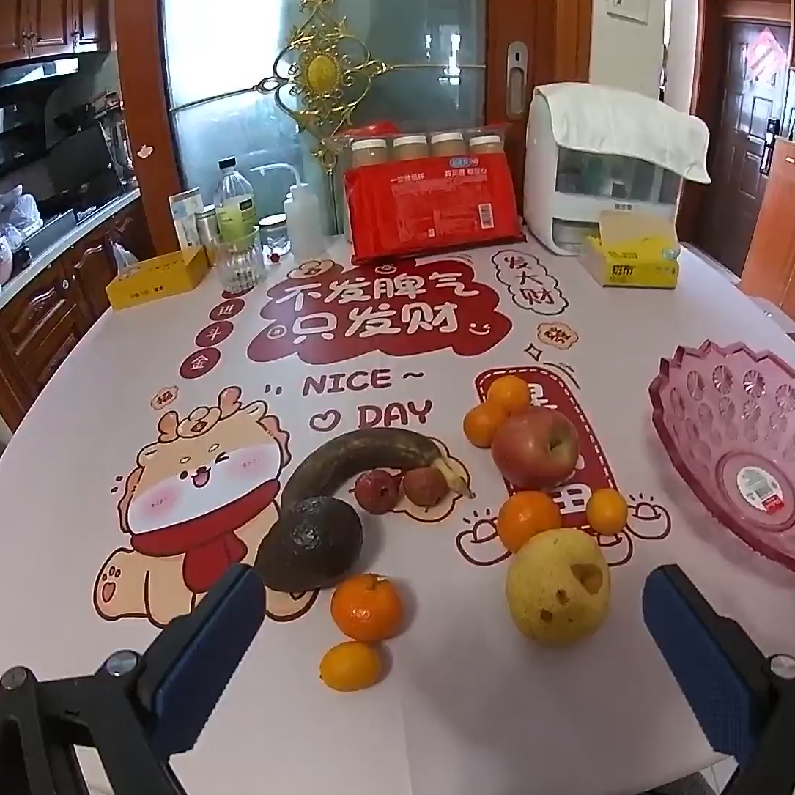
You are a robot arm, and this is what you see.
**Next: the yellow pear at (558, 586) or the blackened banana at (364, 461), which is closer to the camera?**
yellow pear

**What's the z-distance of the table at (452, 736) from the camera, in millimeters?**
226

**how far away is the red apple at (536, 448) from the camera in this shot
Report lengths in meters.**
0.32

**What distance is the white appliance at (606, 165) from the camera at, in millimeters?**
585

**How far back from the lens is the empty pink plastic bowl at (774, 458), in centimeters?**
37

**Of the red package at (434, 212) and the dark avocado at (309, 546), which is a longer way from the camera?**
red package

